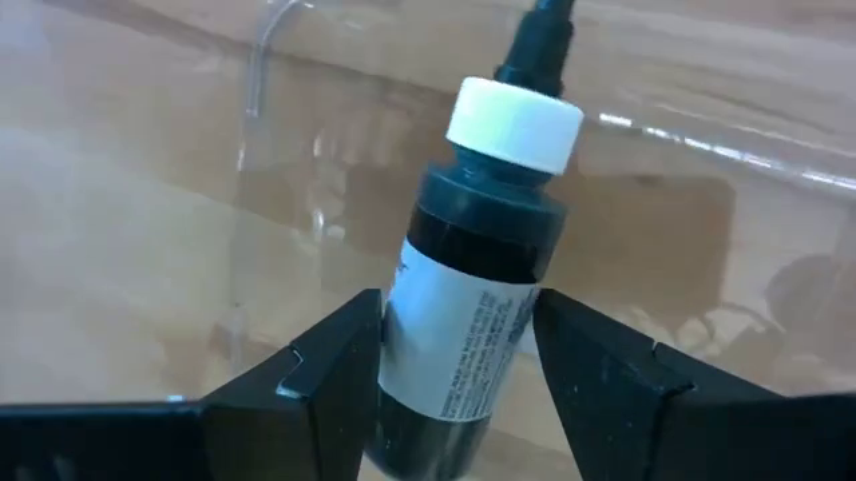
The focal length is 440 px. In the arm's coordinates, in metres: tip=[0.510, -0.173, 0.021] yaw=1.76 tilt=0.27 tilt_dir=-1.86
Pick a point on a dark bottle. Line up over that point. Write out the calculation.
Dark bottle: at (486, 221)
Spot straight below the gripper: (468, 314)
Offset right in the image ≈ 0.005 m
Offset up in the image ≈ 0.028 m
Image right, in the arm's axes = (cos(yaw), sin(yaw)) = (cos(1.76), sin(1.76)) = (-0.188, 0.982)
Image up, in the arm's axes = (-sin(yaw), cos(yaw)) = (-0.982, -0.188)
Move = offset right × image right + offset up × image up = 0.005 × (-0.188, 0.982) + 0.028 × (-0.982, -0.188) = (-0.028, 0.000) m
Target = tip + move = (0.510, -0.173) + (-0.028, 0.000) = (0.482, -0.173) m
Length of the move = √((-0.028)² + 0.000²) = 0.028 m
Lined up to begin with (within 0.02 m)? 0.028 ≥ 0.02, so no
